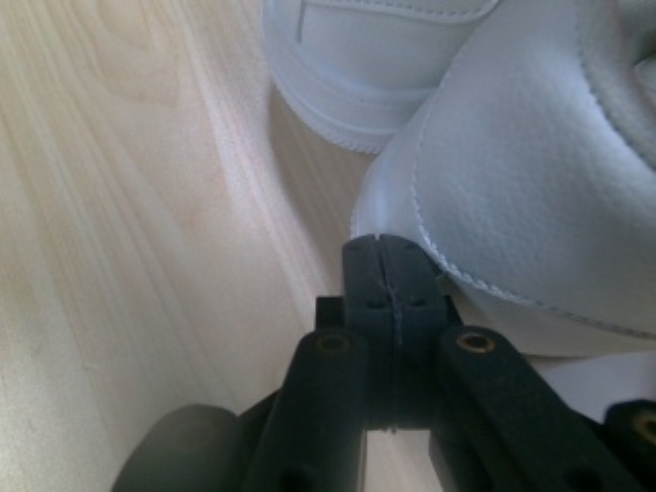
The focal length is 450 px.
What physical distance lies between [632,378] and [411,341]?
12.8 centimetres

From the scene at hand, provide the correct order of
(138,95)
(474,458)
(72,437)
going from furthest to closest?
(138,95) → (72,437) → (474,458)

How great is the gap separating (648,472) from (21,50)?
237 millimetres

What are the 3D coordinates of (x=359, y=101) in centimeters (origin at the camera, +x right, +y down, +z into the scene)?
(1.0, -4.5, 13.9)

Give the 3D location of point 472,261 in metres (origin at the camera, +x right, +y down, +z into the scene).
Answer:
(0.028, 0.003, 0.085)

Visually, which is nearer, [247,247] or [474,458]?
[474,458]

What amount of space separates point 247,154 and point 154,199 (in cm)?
4.0

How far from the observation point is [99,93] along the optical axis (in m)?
0.182

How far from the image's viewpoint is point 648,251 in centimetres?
7.7

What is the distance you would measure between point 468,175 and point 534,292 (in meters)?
0.024

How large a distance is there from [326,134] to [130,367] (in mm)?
107

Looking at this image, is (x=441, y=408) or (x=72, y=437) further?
(x=72, y=437)

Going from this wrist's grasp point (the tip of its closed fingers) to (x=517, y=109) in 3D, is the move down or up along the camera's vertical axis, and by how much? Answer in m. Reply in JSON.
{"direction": "up", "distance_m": 0.027}

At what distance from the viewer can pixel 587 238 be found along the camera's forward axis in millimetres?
82

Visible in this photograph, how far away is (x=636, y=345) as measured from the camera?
3.08 inches

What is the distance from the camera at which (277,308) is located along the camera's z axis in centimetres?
16.5

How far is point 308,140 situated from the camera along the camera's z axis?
18.3 cm

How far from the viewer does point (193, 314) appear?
16.2cm

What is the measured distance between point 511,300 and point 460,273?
0.011 metres

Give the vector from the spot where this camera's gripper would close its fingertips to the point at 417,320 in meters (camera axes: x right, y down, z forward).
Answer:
(0.004, 0.007, -0.034)

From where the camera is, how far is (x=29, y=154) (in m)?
0.174

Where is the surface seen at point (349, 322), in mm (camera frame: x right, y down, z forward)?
(4, 14, 80)

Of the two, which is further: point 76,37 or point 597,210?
point 76,37

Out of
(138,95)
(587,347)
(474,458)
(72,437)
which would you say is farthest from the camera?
(138,95)

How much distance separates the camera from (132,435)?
15.1 centimetres

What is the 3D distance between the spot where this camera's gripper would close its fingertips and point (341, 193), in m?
0.071

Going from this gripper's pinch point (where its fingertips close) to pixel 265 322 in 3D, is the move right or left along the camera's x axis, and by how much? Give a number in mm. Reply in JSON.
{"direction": "left", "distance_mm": 34}
